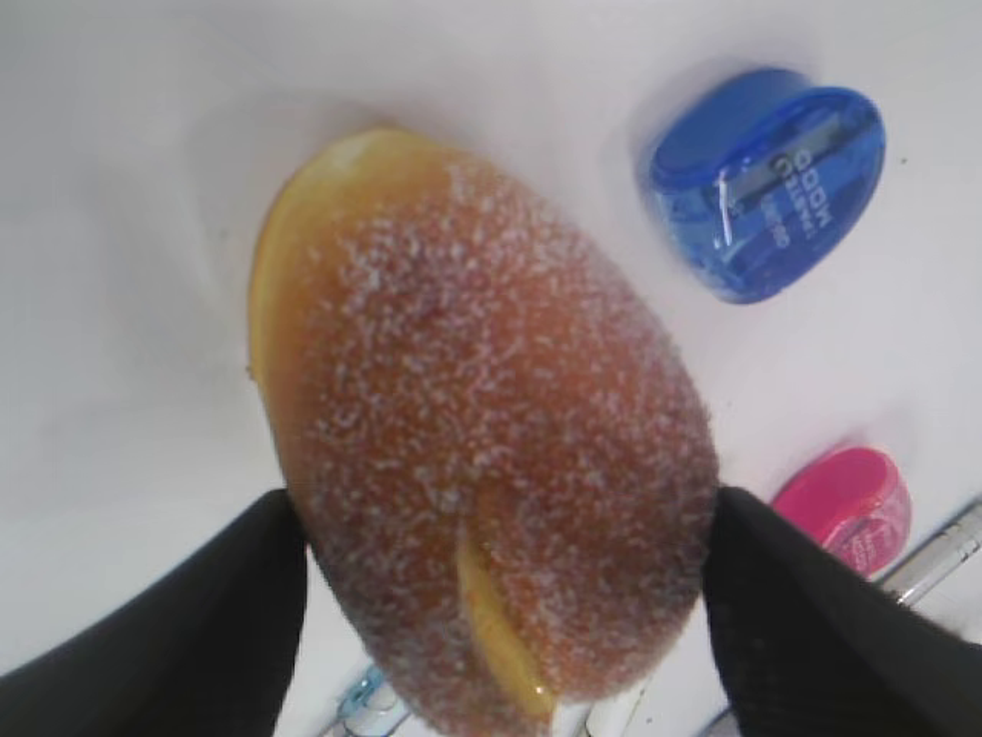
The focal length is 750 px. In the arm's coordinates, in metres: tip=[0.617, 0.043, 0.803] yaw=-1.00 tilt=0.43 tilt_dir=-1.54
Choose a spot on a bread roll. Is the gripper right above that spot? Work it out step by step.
Bread roll: pixel (484, 461)
Going straight down, the gripper lands at: (507, 542)
Offset right in the image ≈ -0.008 m
Offset up in the image ≈ 0.029 m
Image right, in the arm's axes = (cos(yaw), sin(yaw)) = (cos(-1.00), sin(-1.00)) = (0.540, -0.841)
Image up, in the arm's axes = (-sin(yaw), cos(yaw)) = (0.841, 0.540)
Move = offset right * image right + offset up * image up = -0.008 * (0.540, -0.841) + 0.029 * (0.841, 0.540) = (0.020, 0.022) m
Target = tip + move = (0.617, 0.043) + (0.020, 0.022) = (0.637, 0.065) m
Distance to move = sqrt(0.020^2 + 0.022^2) = 0.030 m
Lined up (within 0.02 m)? 0.030 >= 0.02, so no
